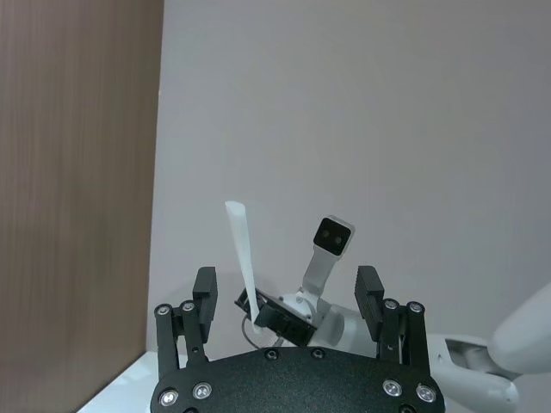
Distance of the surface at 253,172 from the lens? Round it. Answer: 83 centimetres
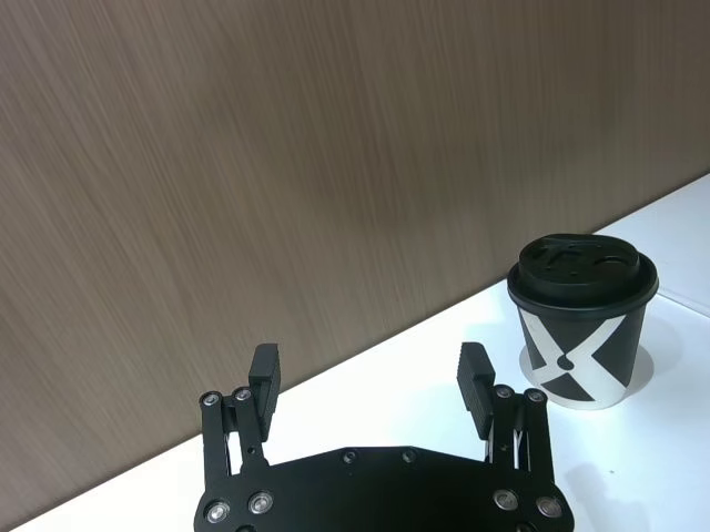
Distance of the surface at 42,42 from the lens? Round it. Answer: 27 centimetres
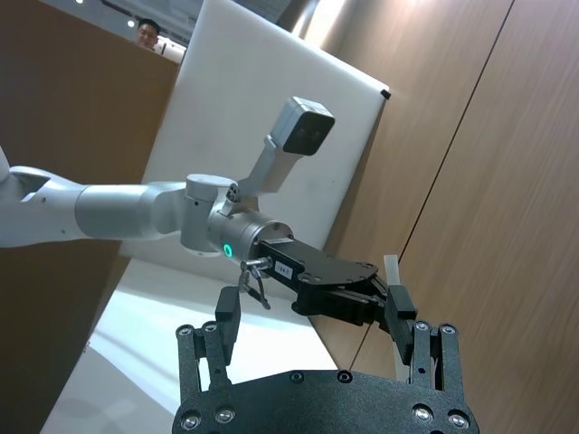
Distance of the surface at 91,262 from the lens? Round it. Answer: 84 centimetres
